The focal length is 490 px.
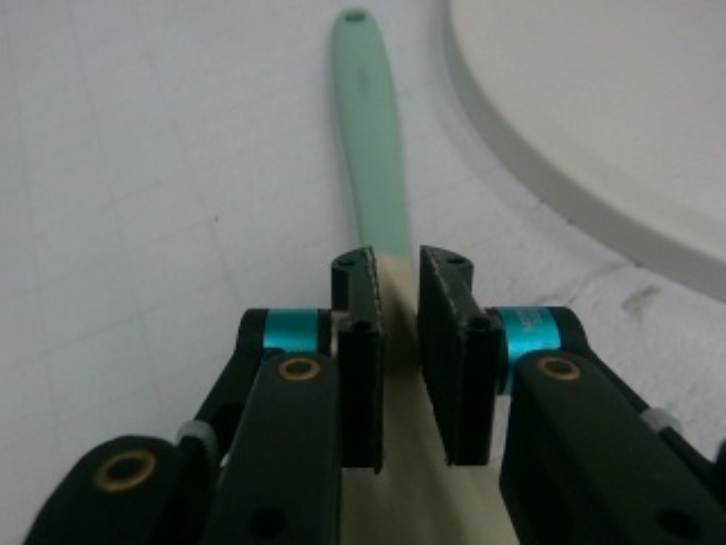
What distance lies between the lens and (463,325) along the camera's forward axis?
72 mm

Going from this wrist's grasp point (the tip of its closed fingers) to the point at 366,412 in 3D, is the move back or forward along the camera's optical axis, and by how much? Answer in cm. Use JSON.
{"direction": "back", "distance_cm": 4.0}

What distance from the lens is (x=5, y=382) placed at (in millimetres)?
115

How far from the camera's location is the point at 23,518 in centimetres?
10.0

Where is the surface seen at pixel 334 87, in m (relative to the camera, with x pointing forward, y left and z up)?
(0.158, 0.009, 0.060)

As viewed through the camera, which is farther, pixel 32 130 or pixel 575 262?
pixel 32 130

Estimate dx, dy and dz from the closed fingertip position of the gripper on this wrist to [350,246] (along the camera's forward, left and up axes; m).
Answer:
(0.014, 0.008, 0.013)

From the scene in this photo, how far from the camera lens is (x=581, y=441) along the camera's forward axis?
0.05 m

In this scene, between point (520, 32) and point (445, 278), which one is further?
point (520, 32)

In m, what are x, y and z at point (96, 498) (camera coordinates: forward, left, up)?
(0.048, 0.027, -0.023)

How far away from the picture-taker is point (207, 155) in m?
0.15

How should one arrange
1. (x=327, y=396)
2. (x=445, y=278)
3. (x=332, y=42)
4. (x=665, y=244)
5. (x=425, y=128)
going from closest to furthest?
(x=327, y=396) → (x=445, y=278) → (x=665, y=244) → (x=425, y=128) → (x=332, y=42)

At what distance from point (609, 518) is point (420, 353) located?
5.2 centimetres

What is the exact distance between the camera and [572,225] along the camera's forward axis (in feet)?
0.42

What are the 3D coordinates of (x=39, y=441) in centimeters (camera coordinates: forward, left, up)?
(10.7, 7.2, -3.8)

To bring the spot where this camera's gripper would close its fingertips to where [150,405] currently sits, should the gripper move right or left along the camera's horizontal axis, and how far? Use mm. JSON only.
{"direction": "left", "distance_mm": 53}

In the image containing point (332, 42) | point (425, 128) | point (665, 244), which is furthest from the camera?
point (332, 42)

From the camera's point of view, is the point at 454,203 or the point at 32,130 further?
the point at 32,130

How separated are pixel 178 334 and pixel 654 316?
0.367 ft

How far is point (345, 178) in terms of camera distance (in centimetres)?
14.0

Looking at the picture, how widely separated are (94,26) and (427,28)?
0.13 meters

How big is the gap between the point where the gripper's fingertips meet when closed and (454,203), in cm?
3.8

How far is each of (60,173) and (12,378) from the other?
6.5 cm

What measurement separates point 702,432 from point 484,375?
0.202ft

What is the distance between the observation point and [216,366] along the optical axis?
0.374 ft

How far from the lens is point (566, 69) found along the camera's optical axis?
0.14 metres

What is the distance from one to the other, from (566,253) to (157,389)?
10.3 cm
